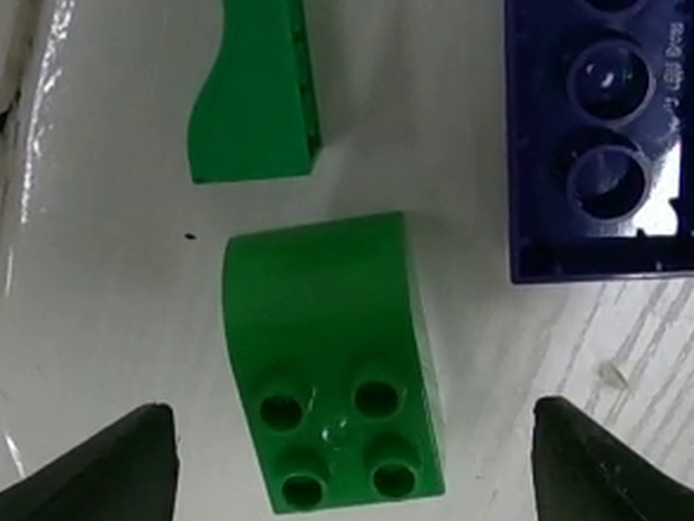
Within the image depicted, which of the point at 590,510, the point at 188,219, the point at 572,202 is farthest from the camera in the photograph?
the point at 188,219

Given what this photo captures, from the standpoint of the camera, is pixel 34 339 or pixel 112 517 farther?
pixel 34 339

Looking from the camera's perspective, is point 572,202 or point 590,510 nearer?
point 590,510

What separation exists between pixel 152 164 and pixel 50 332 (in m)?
0.040

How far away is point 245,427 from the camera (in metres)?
0.183

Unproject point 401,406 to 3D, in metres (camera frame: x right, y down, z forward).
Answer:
(0.009, 0.024, 0.151)

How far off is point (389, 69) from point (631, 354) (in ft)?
0.222

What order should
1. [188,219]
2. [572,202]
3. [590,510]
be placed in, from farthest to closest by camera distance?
[188,219], [572,202], [590,510]

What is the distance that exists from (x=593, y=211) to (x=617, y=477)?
0.184 feet

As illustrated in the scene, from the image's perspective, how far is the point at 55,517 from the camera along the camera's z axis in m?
0.097

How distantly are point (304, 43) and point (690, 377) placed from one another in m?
0.092

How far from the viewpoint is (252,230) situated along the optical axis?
0.167 metres

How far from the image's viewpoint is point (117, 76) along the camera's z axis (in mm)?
158

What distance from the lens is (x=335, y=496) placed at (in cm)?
16.2

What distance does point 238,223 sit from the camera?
166mm

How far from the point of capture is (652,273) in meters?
0.148

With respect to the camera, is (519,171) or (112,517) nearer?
(112,517)

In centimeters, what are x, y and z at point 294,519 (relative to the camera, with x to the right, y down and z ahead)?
(-1.1, 5.3, 19.0)

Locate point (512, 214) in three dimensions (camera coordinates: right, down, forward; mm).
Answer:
(26, -7, 147)

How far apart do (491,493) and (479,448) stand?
0.011m

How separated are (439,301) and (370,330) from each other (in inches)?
0.87

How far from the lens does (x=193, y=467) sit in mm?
187

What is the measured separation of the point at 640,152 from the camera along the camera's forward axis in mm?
144
